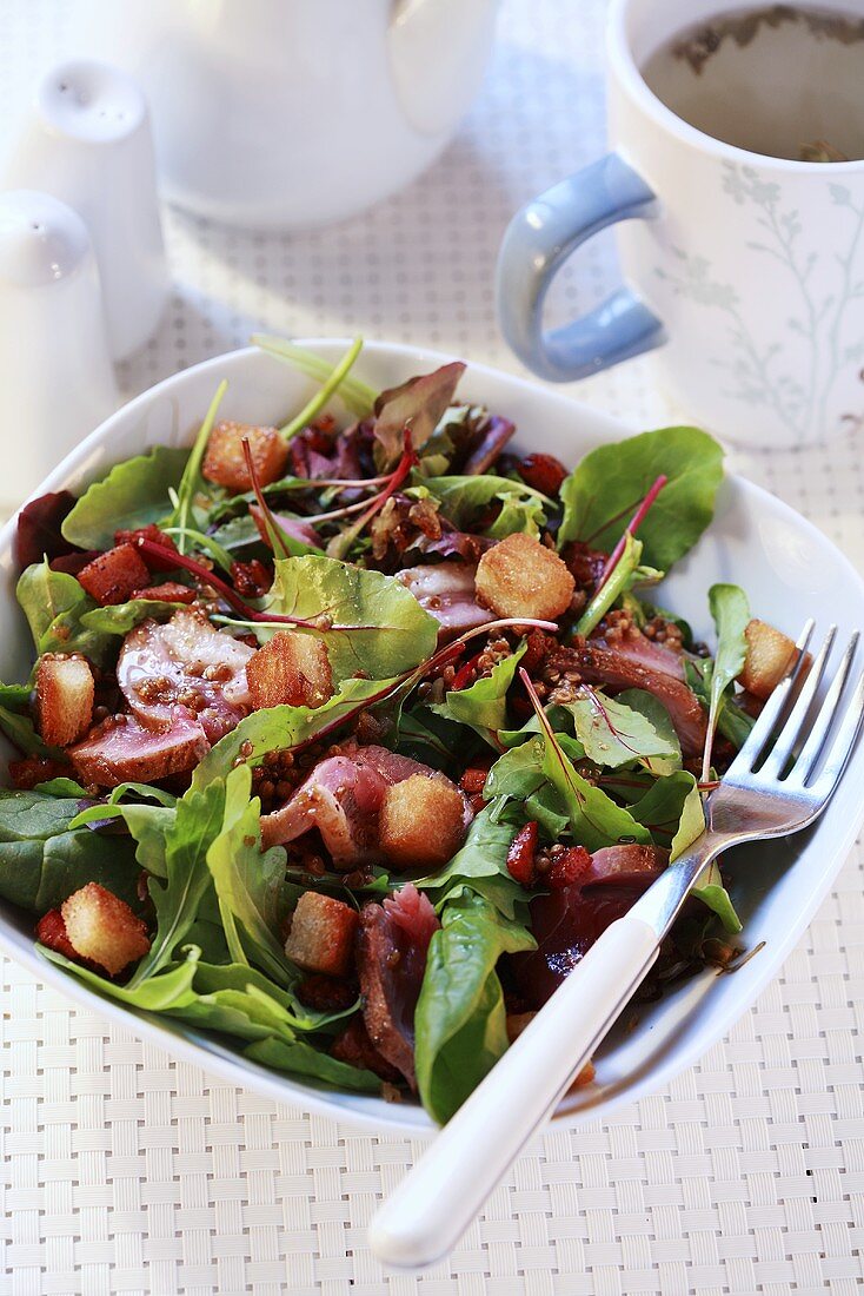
Prompt: How far back from the lens is the fork tine at x=798, y=713? (Unit: centimeters) A rough figure will do.
Response: 49 centimeters

Prompt: camera to the fork handle at x=512, y=1101 distance pls
(Unit: centimeters) A rough figure will do.
Response: 40 centimeters

Prompt: What's the camera depth reading for the golden crouton at x=421, y=821? (Unit: centimeters) A rough figure will do.
Response: 46 centimeters

Prompt: Tell me: the arugula leaf at x=462, y=1003 or the blue mug handle at x=545, y=259, which is nearer the camera?
Response: the arugula leaf

